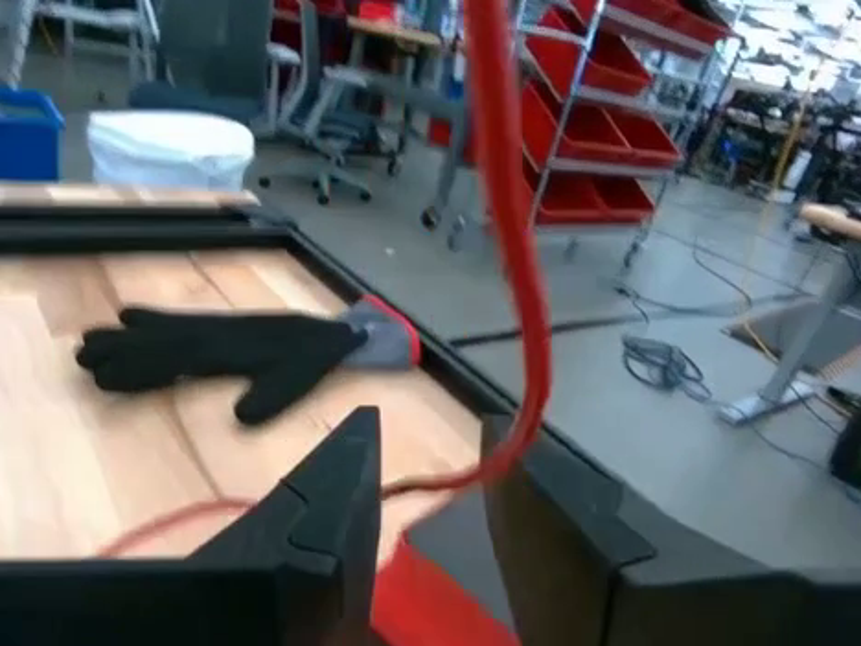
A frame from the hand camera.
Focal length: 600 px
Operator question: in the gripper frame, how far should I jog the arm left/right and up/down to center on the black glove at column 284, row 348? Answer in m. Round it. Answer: 0.07 to the left / 0.09 down
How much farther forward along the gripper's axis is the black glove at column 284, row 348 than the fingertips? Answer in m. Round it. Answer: 0.27
